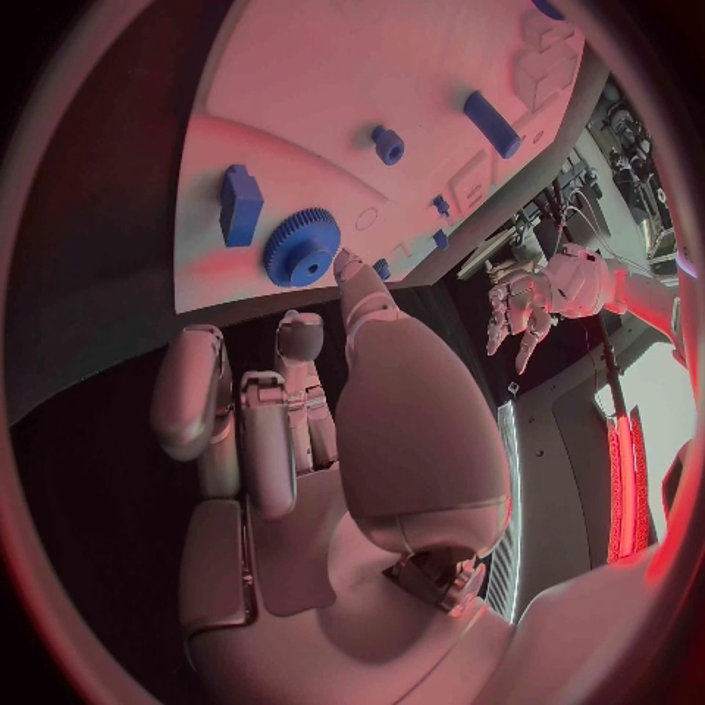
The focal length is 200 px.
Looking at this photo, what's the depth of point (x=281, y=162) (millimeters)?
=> 78 mm
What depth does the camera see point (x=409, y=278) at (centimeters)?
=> 42.3 cm
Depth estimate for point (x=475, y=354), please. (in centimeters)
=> 215.3 cm
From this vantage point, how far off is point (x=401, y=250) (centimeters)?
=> 26.4 cm
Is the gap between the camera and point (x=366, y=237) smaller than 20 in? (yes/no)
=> yes
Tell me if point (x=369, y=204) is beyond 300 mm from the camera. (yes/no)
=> no
